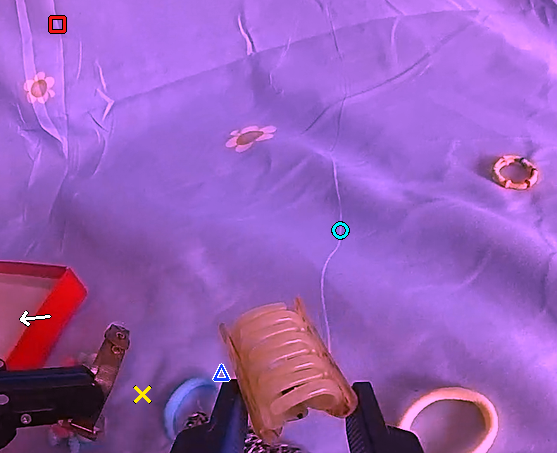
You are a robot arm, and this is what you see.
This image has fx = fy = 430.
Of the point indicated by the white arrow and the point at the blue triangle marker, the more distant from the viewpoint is the point indicated by the white arrow.
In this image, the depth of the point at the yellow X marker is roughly 214 millimeters.
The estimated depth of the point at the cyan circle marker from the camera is 248 millimeters.
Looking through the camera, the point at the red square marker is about 482 millimeters away.
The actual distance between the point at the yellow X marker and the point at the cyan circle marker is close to 144 millimeters.
